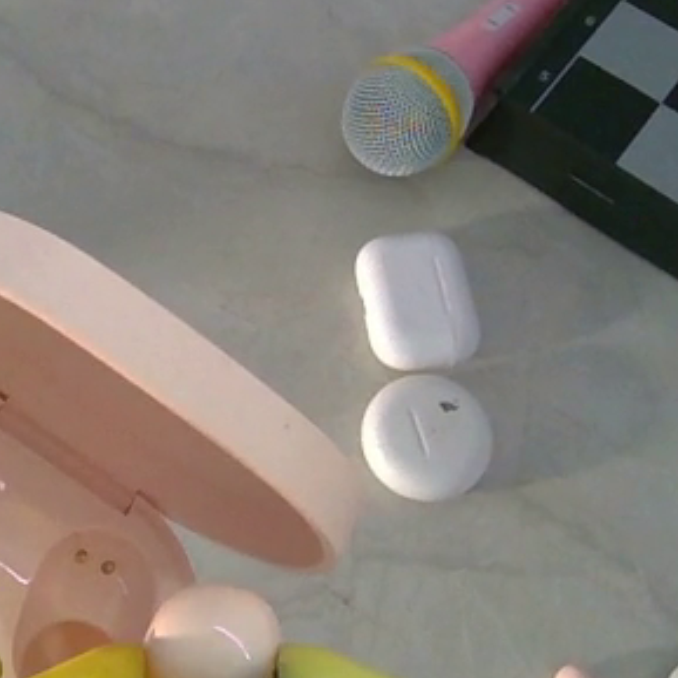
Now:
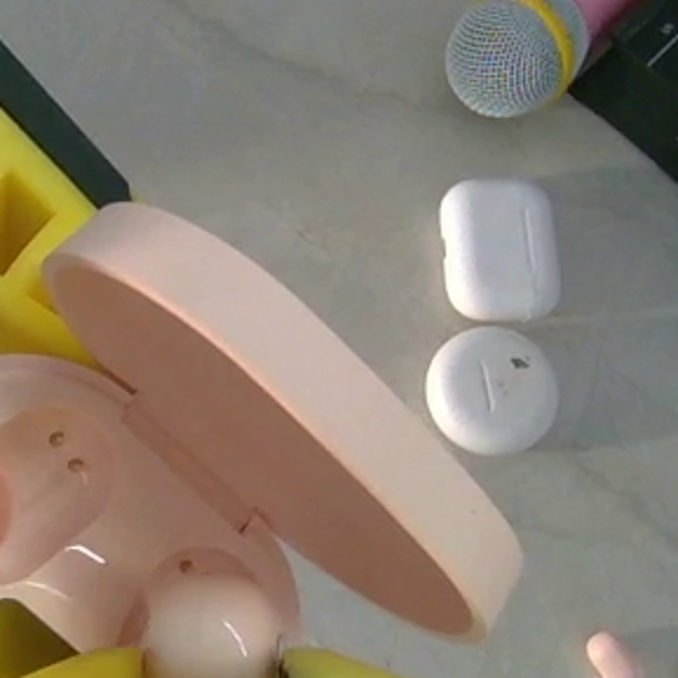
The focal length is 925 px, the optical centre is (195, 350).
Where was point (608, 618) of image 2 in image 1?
[572, 650]
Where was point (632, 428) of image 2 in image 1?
[569, 457]
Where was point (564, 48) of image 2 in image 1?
[449, 103]
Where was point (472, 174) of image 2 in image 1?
[382, 232]
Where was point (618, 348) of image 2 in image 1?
[545, 381]
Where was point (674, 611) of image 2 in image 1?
[637, 635]
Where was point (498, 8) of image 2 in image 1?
[382, 74]
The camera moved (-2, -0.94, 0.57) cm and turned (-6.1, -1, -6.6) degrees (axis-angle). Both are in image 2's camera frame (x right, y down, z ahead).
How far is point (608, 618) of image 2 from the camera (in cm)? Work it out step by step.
Same point in image 1: (572, 650)
Lens distortion: small
With the camera's turn undone = (572, 650) rotated by (6.1, 1, 6.6) degrees = (548, 587)
Shift in x = 548 − 608 = -60 px
Pixels from centre = 548 − 195 = 353 px
Depth = (focal length × move right − pixels from centre × move ahead) ÷ shift = (925 × (-2) − 353 × 0.57) ÷ (-60) = (-1850 − 201.21) ÷ (-60) = -2051.21 ÷ (-60) = 34.2 cm
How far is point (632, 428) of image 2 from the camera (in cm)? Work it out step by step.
Same point in image 1: (569, 457)
Lens distortion: small
With the camera's turn undone = (569, 457) rotated by (6.1, 1, 6.6) degrees = (575, 402)
Shift in x = 575 − 632 = -57 px
Pixels from centre = 575 − 195 = 380 px
Depth = (focal length × move right − pixels from centre × move ahead) ÷ shift = (925 × (-2) − 380 × 0.57) ÷ (-57) = (-1850 − 216.6) ÷ (-57) = -2066.6 ÷ (-57) = 36.3 cm
